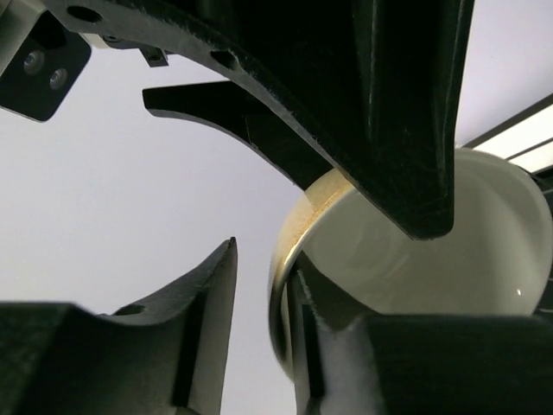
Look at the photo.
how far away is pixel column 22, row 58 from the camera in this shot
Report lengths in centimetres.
~12.6 cm

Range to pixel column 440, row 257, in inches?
~6.4 in

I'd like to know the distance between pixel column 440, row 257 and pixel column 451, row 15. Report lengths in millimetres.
~111 mm

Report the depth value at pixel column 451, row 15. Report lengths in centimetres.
~8.5 cm

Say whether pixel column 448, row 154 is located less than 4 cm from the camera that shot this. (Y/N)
N

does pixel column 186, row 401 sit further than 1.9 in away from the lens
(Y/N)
Y

